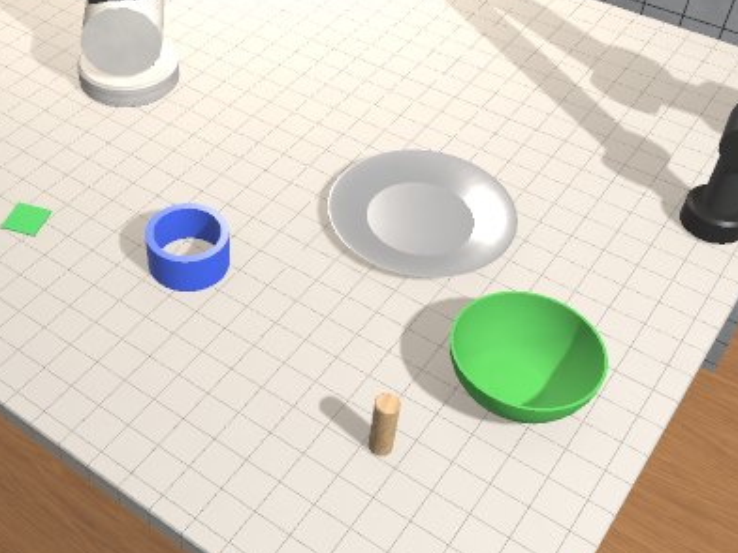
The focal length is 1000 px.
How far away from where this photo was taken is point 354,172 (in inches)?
48.43

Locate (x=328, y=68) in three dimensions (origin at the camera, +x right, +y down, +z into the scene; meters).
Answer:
(-0.058, -0.291, 1.400)

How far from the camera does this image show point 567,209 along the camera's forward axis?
1.24 m

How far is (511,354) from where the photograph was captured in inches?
42.09

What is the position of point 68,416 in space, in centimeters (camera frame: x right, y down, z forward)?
(-29.8, 14.1, 96.7)

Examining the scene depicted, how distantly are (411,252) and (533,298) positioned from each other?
0.17 metres

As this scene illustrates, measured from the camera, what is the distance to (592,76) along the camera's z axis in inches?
56.25

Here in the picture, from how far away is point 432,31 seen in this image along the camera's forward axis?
148.1cm

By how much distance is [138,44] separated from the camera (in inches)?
49.14

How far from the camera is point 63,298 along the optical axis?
1071 millimetres

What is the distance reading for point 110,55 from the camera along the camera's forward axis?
4.115ft

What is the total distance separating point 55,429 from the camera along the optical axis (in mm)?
955

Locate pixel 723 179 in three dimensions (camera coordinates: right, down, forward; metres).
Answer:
(0.382, -0.107, 1.170)
